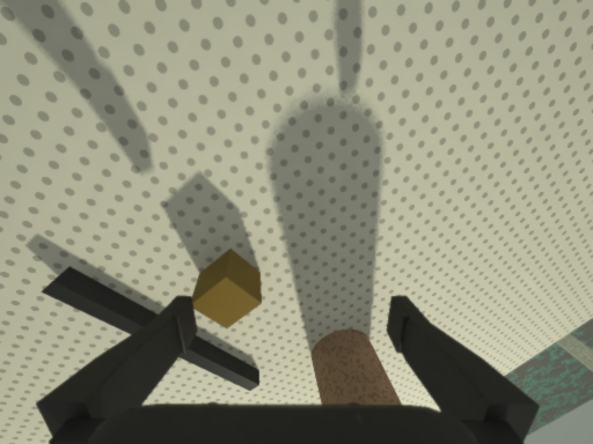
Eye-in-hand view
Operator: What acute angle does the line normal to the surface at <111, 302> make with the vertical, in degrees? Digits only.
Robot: 89
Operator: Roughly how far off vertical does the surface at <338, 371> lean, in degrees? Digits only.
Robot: 0
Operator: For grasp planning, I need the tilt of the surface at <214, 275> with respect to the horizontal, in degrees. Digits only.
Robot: 90
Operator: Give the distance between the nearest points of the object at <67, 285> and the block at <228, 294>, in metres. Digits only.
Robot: 0.05
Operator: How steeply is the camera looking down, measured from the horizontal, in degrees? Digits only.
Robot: 61
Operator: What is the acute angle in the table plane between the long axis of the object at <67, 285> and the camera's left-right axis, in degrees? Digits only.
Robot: 52
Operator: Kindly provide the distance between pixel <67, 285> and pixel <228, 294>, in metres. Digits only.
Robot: 0.09
